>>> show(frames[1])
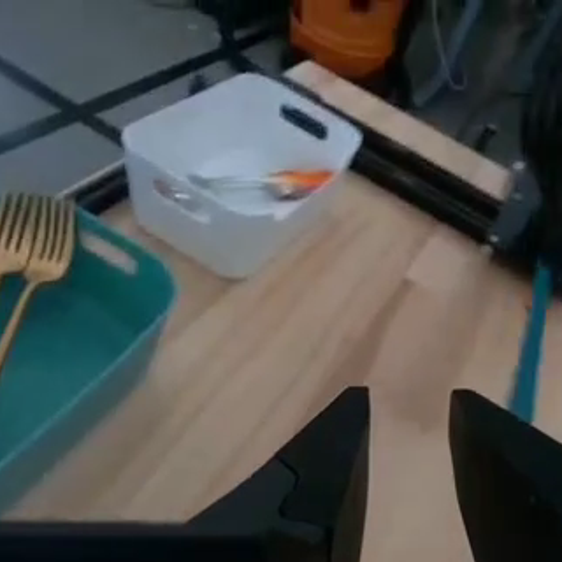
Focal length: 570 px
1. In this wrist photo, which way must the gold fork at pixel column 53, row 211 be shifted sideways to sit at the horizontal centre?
right
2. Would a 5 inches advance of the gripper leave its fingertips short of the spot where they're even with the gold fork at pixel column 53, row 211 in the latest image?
Yes
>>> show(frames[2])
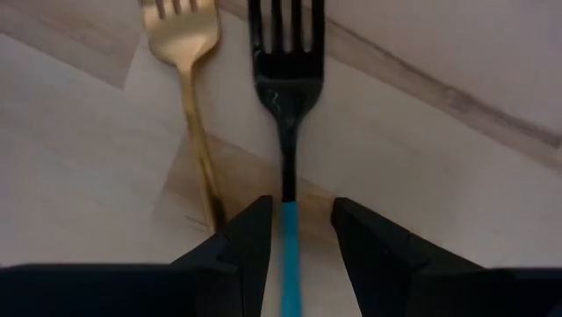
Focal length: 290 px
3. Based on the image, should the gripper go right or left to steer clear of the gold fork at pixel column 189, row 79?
right
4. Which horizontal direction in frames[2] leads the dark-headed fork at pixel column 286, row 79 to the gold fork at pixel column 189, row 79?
left
